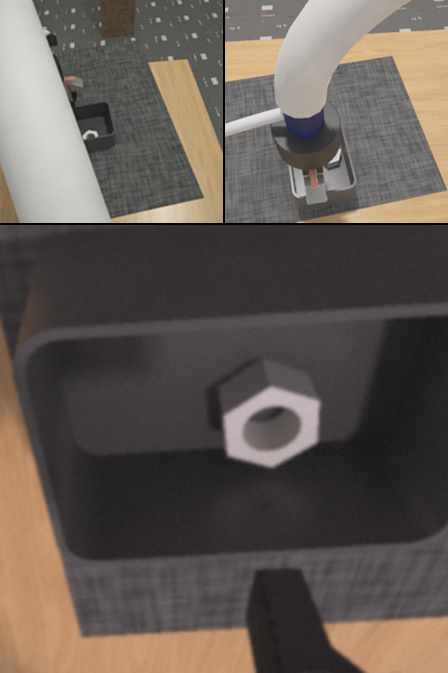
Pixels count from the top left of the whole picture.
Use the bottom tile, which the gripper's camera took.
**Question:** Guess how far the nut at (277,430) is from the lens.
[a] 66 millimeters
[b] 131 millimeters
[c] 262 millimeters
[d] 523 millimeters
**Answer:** [c] 262 millimeters

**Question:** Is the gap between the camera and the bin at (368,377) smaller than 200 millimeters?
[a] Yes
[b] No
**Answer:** [b] No

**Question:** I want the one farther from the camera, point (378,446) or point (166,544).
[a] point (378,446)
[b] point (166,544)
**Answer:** [a] point (378,446)

